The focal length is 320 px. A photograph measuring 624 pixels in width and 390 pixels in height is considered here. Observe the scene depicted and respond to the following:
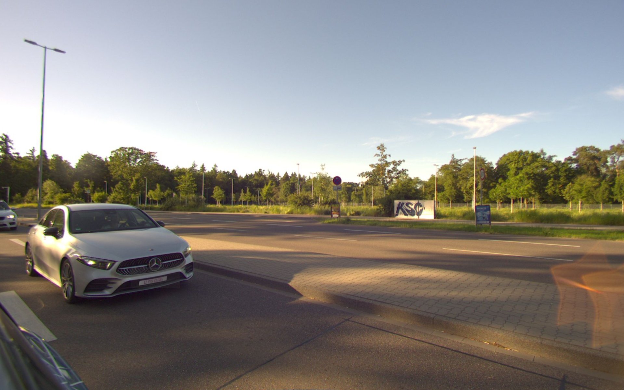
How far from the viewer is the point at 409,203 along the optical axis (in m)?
25.6

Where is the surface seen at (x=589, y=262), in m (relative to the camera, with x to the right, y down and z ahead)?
(6.36, 1.49, 7.30)

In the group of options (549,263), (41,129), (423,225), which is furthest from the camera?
(41,129)

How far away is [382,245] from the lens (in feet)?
34.4

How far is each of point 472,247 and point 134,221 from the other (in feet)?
30.1

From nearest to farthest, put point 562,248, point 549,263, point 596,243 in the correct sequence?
point 549,263
point 562,248
point 596,243

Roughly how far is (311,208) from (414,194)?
433 inches

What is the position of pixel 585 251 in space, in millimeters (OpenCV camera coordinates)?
(7741, 1556, 9004)

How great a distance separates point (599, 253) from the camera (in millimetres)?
8487

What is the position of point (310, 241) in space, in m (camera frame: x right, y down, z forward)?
(0.12, 1.63, 11.38)

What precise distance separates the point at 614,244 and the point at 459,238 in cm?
467

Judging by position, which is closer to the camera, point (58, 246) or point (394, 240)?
point (58, 246)

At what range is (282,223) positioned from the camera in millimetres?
22171

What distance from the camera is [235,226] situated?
18978 millimetres

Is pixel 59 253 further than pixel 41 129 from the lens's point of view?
No

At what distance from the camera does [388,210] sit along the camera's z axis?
88.5ft

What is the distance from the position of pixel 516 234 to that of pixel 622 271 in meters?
8.50

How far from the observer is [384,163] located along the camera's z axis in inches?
1107

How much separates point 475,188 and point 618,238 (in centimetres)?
4597

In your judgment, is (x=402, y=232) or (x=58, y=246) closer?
(x=58, y=246)

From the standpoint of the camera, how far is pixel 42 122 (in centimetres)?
2297

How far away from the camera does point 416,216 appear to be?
25.2 metres

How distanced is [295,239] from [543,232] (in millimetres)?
10630
